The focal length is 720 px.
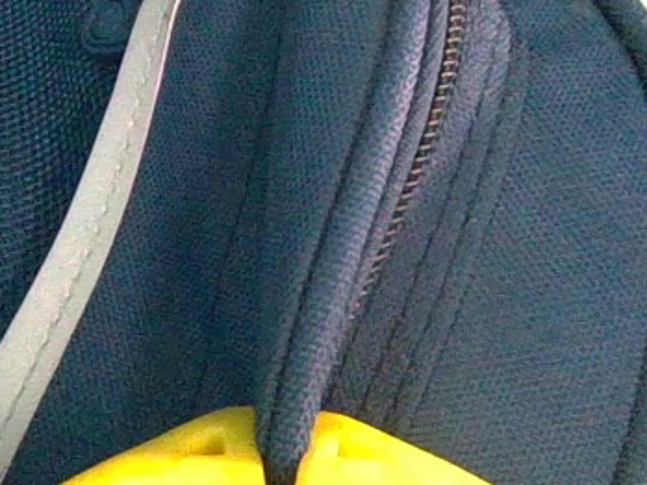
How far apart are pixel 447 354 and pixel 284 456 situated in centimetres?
3.3

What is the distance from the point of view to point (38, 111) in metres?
0.118

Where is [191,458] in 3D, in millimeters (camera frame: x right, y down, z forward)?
(-14, 23, 77)

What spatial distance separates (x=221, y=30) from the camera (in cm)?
11.7

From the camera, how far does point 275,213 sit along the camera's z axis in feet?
0.313

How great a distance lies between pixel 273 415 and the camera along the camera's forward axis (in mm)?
82

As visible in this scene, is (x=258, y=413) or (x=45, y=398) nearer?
(x=258, y=413)

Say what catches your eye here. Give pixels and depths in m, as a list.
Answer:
- backpack (568, 174): 0.115 m

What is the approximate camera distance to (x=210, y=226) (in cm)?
11.2

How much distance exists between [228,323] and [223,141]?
0.029 m

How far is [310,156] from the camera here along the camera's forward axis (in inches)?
3.72

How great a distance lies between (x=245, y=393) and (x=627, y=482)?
0.053 m

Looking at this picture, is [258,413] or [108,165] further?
[108,165]

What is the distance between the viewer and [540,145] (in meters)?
0.116

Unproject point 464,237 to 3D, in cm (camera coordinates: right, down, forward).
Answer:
(2.0, -0.1, 10.7)

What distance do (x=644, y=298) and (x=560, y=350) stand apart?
0.015 m

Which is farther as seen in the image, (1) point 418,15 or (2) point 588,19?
(2) point 588,19

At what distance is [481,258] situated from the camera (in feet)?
0.353
